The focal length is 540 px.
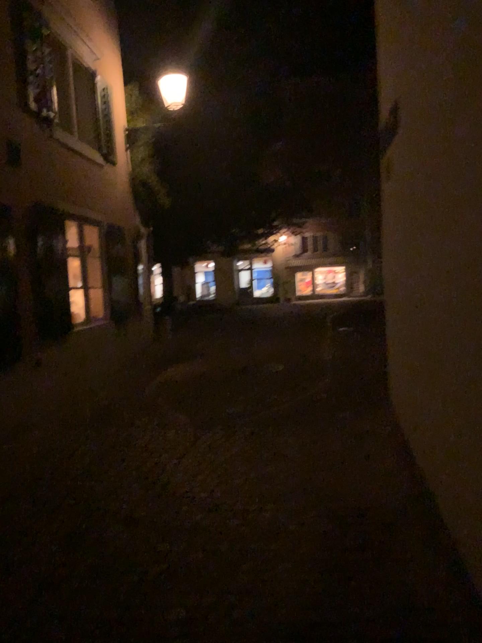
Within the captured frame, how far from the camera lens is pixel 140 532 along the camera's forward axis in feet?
10.3

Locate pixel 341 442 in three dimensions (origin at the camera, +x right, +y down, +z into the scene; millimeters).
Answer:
(826, 1037, 4371)

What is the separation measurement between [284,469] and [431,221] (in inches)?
80.8

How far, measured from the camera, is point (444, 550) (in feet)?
8.87

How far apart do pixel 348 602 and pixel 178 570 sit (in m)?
0.88

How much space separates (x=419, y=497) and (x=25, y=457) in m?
3.10

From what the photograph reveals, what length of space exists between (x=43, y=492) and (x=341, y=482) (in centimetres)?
207

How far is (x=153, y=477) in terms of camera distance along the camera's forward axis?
3953 millimetres

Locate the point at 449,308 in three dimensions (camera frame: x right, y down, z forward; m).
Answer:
(0.97, -0.03, 2.48)

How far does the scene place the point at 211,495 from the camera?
3.59 m

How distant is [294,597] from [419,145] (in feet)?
8.23

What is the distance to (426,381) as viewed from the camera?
128 inches

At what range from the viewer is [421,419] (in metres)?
3.41

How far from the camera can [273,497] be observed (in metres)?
3.46

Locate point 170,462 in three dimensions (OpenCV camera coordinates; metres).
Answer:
(-0.55, 1.17, 4.25)

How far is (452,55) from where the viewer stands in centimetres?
231

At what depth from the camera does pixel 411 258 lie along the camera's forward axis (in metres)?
3.57
